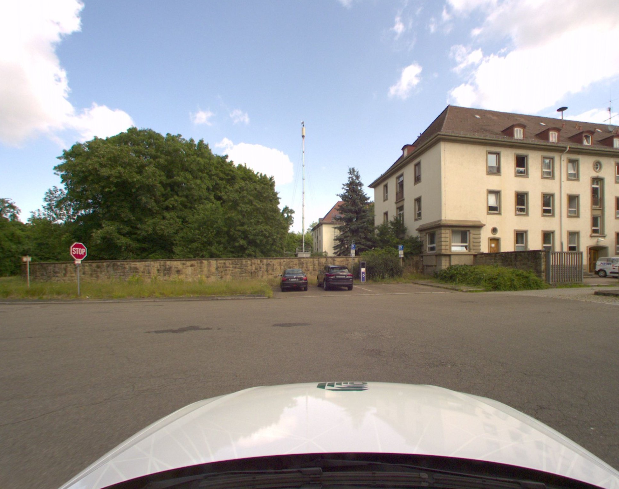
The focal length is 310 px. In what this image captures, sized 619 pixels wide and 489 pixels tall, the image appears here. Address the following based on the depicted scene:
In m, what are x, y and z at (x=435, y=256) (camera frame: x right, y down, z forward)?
(11.06, 1.04, 25.94)

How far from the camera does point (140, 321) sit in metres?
8.61

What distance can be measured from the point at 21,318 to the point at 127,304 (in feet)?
13.6

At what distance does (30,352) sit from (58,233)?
39.9m

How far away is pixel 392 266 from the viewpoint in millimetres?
24765

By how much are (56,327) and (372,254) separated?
21.1 metres

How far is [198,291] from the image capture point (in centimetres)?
1752

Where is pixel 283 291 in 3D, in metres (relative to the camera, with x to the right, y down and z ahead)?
(-1.50, 2.90, 19.06)

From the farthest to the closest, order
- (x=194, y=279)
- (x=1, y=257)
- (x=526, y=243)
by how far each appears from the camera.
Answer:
(x=1, y=257) > (x=526, y=243) > (x=194, y=279)

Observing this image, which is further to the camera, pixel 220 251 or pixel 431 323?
pixel 220 251

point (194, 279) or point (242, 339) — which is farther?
point (194, 279)

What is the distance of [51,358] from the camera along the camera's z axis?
5262 mm

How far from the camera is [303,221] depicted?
2189 inches

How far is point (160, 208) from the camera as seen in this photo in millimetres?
44962

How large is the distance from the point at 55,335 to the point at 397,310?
28.0ft

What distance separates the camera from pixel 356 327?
6927mm

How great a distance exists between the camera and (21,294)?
60.2 ft

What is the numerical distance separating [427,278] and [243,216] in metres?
26.7

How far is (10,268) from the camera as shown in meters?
83.8

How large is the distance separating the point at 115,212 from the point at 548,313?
42675 millimetres

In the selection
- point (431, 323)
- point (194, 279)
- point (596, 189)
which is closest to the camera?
point (431, 323)

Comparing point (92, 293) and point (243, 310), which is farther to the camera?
point (92, 293)

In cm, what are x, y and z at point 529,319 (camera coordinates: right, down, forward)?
(589, 197, 761)
